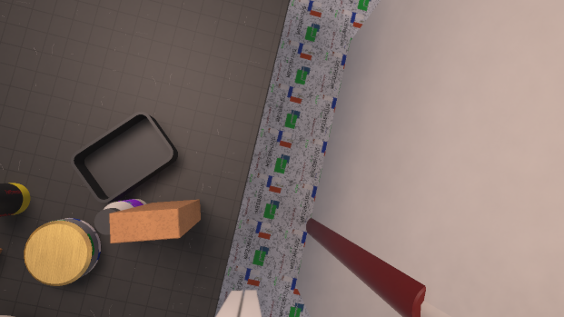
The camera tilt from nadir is 7°.
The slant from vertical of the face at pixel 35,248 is 90°.
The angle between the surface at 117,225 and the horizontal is 0°.
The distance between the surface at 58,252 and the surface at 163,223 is 205mm.
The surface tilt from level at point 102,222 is 0°.
